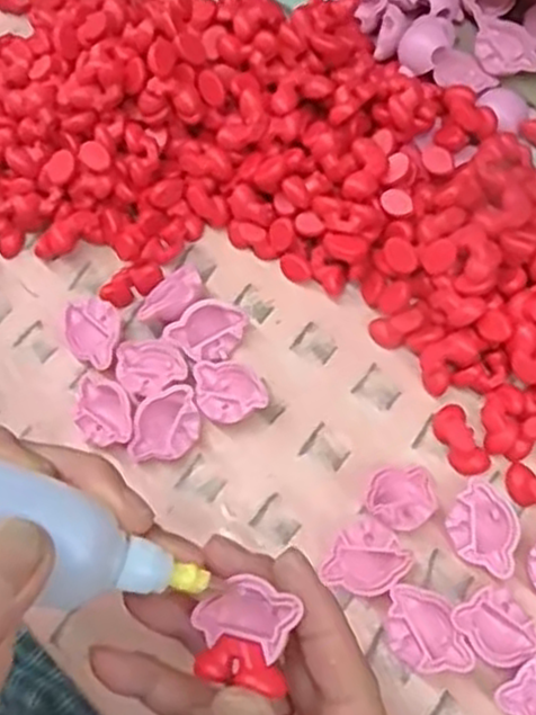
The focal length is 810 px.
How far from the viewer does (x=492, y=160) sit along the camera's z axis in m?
0.389

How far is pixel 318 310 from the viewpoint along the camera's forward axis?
387 mm

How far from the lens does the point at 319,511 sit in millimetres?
354

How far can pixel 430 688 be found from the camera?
0.326 metres

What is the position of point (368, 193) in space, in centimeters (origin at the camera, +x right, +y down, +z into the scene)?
(4.8, -7.8, 37.6)

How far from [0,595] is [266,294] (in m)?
0.209

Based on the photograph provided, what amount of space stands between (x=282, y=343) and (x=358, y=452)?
6.3 centimetres

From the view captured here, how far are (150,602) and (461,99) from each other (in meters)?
0.272

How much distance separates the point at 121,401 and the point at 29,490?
13.1 centimetres

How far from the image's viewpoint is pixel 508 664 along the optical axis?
0.316m

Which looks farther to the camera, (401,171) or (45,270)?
(45,270)

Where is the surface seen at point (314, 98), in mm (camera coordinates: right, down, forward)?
(23, -129, 390)

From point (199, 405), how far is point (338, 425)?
6.2cm

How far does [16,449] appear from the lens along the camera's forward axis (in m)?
0.246

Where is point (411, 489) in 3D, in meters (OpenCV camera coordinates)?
(0.060, 0.054, 0.343)

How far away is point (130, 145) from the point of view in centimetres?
38.9

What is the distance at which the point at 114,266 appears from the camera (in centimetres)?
40.6

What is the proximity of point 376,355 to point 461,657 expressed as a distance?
13.1cm

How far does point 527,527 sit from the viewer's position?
1.130ft

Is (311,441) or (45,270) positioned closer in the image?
(311,441)
